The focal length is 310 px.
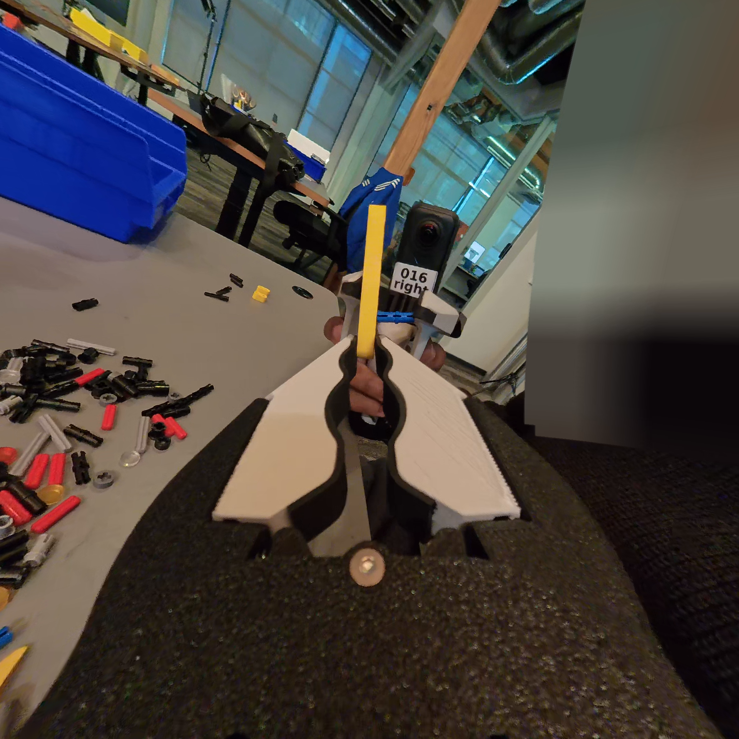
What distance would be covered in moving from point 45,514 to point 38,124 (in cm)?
31.0

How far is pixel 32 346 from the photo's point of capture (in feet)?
0.568

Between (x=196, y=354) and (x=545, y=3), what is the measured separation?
3335mm

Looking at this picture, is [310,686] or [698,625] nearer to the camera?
[310,686]

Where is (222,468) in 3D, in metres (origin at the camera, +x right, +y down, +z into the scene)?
(-0.035, 0.023, 0.073)

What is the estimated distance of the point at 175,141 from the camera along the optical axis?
1.390 ft

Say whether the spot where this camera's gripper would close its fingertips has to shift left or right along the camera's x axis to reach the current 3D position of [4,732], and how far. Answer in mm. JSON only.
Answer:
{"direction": "left", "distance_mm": 98}

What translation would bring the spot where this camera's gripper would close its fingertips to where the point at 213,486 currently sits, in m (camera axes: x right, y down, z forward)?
(-0.035, 0.040, -0.084)

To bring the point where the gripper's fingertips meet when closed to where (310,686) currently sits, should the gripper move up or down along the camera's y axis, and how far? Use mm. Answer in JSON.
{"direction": "down", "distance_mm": 55}

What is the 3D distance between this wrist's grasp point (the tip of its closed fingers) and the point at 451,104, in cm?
643.7

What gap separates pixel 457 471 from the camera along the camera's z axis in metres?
0.073

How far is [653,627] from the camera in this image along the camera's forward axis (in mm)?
143

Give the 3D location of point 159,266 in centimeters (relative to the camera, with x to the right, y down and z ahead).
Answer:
(-21.5, -10.5, 31.8)

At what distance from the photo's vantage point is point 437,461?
0.247 feet

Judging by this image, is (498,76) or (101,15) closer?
(498,76)

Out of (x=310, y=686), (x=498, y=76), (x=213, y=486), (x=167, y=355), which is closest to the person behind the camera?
(x=310, y=686)

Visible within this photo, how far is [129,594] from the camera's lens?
52 millimetres

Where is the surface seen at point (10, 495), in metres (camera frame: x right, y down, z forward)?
(-0.142, 0.050, 0.123)

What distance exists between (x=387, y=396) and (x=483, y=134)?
20.981 ft

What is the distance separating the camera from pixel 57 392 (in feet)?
0.535

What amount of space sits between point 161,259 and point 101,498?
28.0 cm

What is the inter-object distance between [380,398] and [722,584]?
0.195m

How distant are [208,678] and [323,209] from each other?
1826 mm

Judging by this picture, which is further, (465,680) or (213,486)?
(213,486)

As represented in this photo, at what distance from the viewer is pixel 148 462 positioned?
16.3 centimetres

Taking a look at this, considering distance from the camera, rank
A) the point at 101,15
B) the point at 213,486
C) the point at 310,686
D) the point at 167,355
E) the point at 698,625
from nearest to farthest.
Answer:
the point at 310,686
the point at 213,486
the point at 698,625
the point at 167,355
the point at 101,15

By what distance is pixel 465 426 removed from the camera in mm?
85
